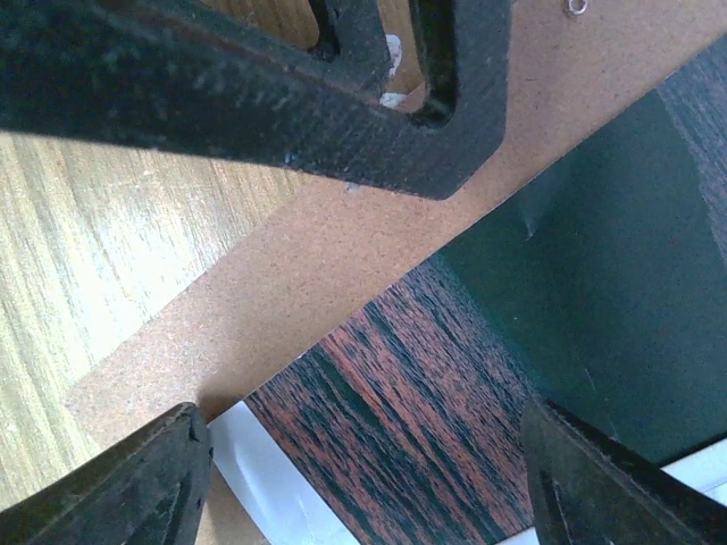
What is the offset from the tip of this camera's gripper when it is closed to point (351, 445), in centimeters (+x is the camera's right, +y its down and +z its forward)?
(-0.4, 0.6, 0.5)

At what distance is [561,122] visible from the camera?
0.10 meters

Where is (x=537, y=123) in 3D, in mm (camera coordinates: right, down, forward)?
(37, -33, 96)

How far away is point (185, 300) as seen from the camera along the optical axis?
0.10 m

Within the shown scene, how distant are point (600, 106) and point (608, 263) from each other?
3.4cm

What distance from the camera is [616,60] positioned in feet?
0.31

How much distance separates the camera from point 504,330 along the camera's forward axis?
98mm

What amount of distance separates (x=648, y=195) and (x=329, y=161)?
0.262 ft

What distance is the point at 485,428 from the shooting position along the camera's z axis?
99 millimetres

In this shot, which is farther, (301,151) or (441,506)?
(441,506)

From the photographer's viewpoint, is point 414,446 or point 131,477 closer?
point 131,477

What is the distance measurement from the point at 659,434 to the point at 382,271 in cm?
7.2

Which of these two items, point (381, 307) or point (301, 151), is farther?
point (381, 307)

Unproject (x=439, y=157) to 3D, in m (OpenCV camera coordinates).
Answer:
(0.010, -0.017, 0.063)

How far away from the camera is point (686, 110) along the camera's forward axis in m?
0.10

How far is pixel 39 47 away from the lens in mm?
28

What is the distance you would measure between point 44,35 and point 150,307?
0.264ft

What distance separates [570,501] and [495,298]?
0.04 meters

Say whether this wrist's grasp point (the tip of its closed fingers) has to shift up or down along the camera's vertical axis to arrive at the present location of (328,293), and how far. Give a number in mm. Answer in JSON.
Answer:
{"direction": "up", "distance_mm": 29}

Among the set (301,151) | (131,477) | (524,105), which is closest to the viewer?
(301,151)

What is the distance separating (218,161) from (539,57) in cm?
7.4

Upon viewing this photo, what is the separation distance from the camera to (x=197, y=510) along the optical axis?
0.290 ft

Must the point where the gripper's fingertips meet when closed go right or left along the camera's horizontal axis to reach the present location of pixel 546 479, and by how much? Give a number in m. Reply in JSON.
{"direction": "right", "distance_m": 0.030}

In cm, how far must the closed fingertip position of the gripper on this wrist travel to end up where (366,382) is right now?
1.0

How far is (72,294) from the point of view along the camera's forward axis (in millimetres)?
99

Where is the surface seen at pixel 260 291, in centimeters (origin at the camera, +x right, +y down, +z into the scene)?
(-2.3, 0.4, 9.9)

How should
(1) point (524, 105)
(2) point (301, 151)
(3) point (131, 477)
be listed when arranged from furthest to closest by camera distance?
1. (1) point (524, 105)
2. (3) point (131, 477)
3. (2) point (301, 151)
